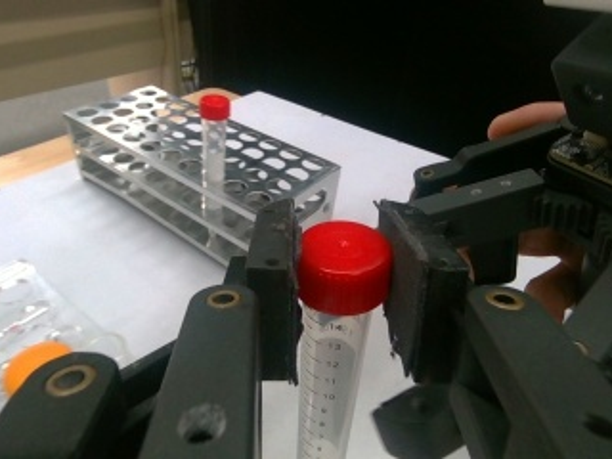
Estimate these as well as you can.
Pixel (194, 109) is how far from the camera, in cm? 40.5 cm
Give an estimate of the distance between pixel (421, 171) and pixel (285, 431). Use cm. 16.9 cm
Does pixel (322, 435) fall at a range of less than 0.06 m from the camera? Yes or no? no
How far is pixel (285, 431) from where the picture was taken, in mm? 240 mm
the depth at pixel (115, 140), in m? 0.346 m
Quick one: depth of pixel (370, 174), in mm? 484 mm
